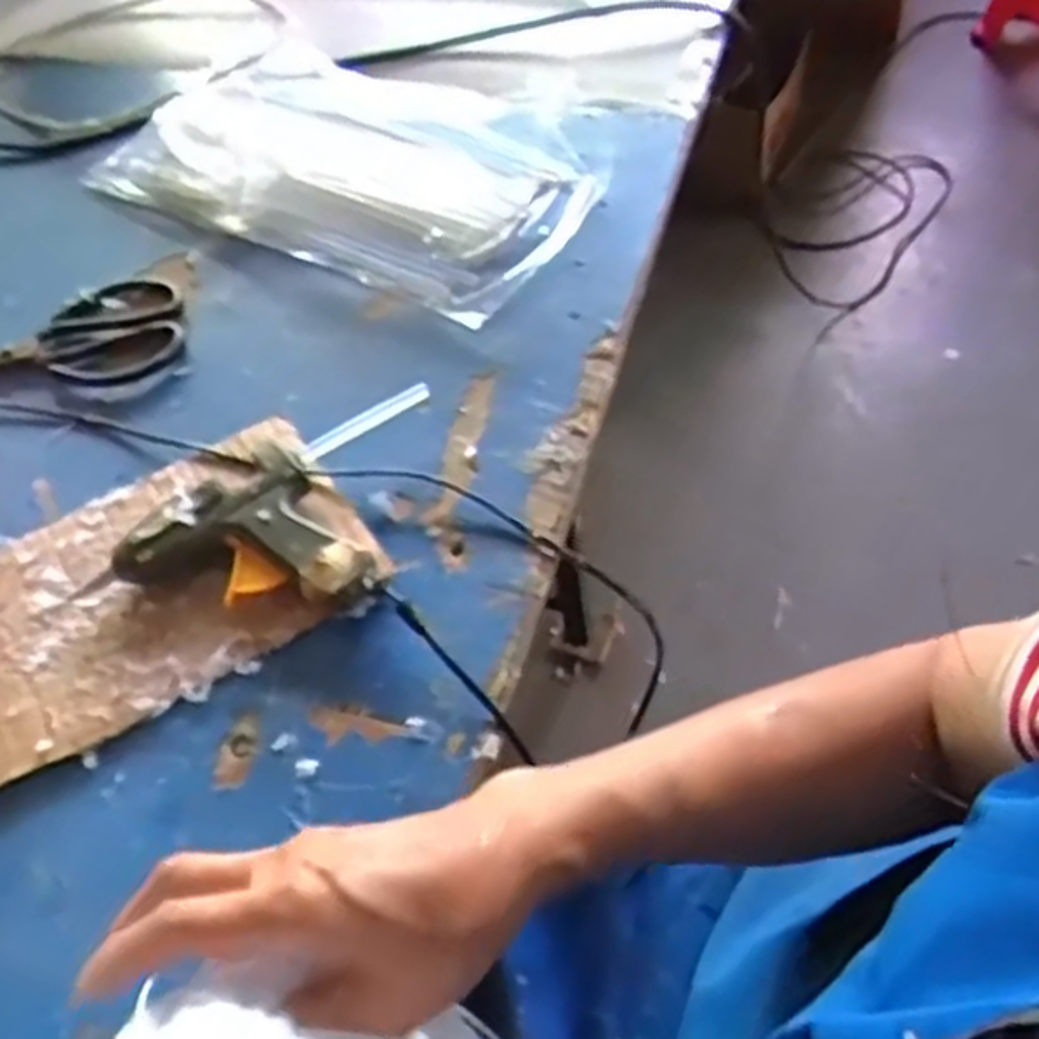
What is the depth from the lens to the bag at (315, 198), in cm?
76.2
